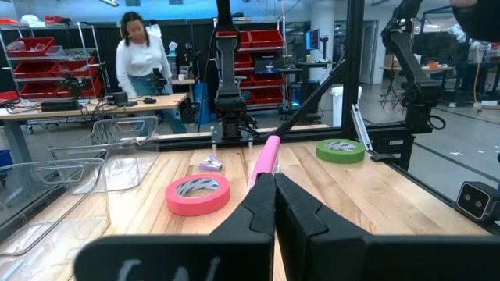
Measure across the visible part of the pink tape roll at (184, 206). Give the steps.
True size ≈ 11.4 cm
Edge pixels: (165, 199), (230, 191)
Size in the image = √((230 − 165)² + (199 − 191)²) = 65 px
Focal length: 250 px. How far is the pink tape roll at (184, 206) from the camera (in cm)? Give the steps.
Depth = focal length × true size ÷ size in the image = 250 × 11.4 ÷ 65 = 43.8 cm
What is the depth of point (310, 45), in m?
4.09
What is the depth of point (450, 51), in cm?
466.2
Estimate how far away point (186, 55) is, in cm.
465.0
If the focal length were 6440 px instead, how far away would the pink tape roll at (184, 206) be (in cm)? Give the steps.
Depth = focal length × true size ÷ size in the image = 6440 × 11.4 ÷ 65 = 1129.5 cm
